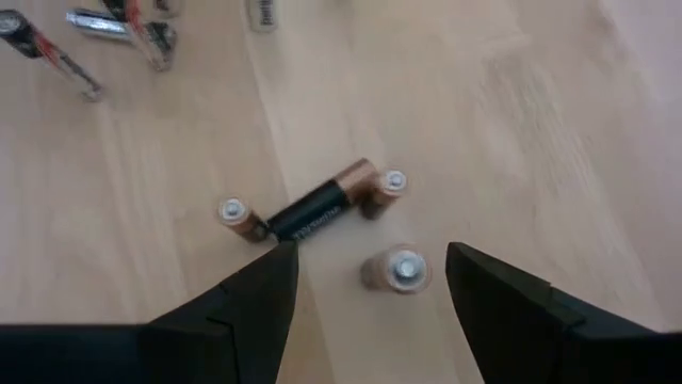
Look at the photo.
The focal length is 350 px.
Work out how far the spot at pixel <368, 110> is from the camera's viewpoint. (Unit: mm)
Its depth is about 153 millimetres.

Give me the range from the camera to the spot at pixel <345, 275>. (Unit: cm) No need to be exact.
Roughly 13 centimetres.

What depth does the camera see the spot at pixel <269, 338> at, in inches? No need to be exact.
About 3 inches from the camera.

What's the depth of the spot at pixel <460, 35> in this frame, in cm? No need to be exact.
Maybe 17 centimetres.

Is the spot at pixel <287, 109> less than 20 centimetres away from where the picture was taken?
yes

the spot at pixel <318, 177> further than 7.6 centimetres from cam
yes

